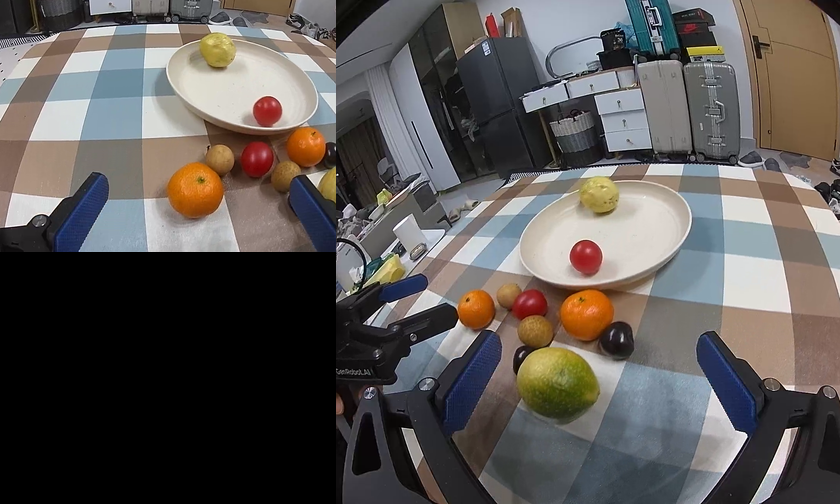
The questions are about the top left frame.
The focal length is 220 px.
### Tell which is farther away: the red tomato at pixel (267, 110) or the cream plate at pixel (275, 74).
That would be the cream plate.

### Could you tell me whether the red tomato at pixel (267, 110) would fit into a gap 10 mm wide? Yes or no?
No.

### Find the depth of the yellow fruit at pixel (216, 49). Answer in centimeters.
That's 31.1 cm.

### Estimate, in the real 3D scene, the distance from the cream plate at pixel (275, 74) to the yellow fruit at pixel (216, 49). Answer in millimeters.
About 116 mm apart.

